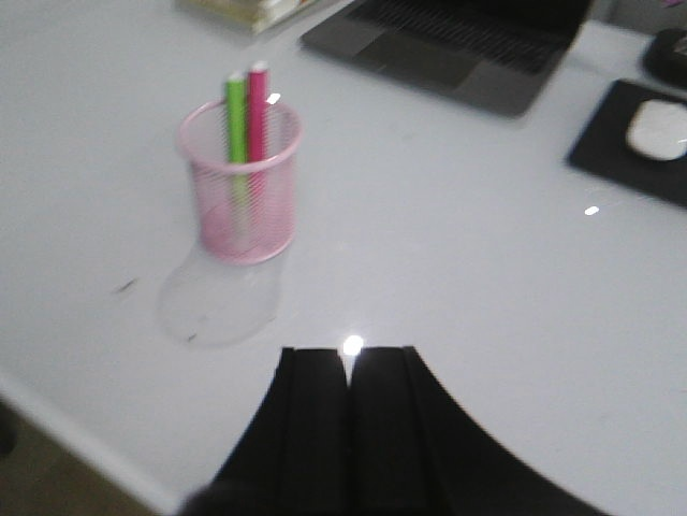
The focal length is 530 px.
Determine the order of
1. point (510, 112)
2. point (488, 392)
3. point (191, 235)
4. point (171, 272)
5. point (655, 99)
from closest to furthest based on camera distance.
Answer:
point (488, 392), point (171, 272), point (191, 235), point (510, 112), point (655, 99)

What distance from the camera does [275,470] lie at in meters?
0.079

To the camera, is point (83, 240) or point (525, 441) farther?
point (83, 240)

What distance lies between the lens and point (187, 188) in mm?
496

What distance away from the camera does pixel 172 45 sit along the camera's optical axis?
68.4 cm

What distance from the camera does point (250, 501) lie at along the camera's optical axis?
7.3 cm

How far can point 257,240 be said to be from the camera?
1.384 ft

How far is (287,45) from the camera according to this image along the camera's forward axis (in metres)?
0.693

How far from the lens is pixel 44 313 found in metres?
0.395

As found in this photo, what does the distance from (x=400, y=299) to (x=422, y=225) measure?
88 mm

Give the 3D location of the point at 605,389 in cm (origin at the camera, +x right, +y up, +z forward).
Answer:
(18.3, -9.9, 36.7)

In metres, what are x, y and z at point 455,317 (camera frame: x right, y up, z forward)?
(0.088, -0.055, 0.405)

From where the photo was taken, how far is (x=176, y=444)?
0.330 meters

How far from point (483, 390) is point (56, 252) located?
0.351 metres

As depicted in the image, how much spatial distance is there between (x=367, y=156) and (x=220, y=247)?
0.193 meters

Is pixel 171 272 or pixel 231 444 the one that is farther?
pixel 171 272

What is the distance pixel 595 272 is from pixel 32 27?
0.740m

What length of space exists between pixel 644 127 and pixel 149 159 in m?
0.506

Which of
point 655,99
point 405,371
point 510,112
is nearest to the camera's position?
point 405,371

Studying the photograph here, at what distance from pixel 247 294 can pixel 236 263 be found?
1.30 inches

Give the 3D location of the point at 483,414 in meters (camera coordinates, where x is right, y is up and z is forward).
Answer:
(0.095, -0.112, 0.351)

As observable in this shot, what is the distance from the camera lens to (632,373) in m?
0.377

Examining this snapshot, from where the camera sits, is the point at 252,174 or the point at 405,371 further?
the point at 252,174
